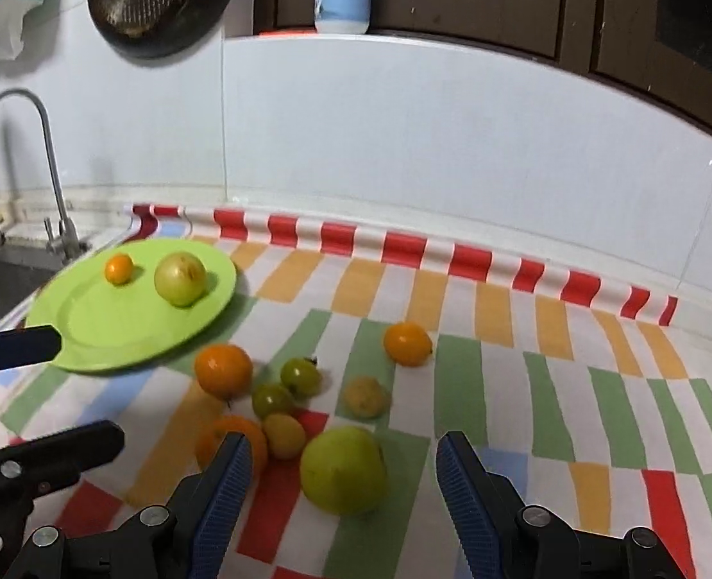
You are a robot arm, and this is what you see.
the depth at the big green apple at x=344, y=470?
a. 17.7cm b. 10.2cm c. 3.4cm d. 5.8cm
a
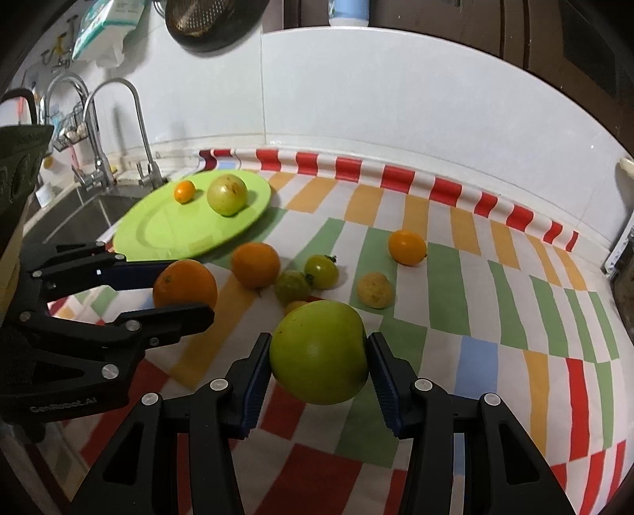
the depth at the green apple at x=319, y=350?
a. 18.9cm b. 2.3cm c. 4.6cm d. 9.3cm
d
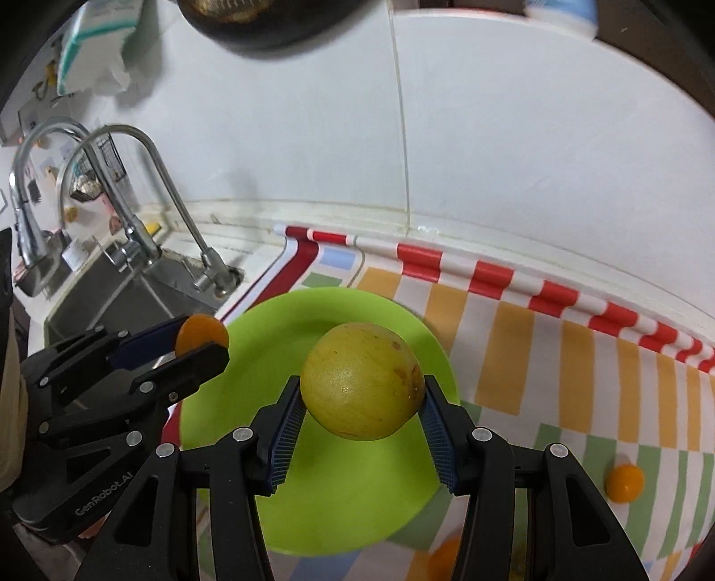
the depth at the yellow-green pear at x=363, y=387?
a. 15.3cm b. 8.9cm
b
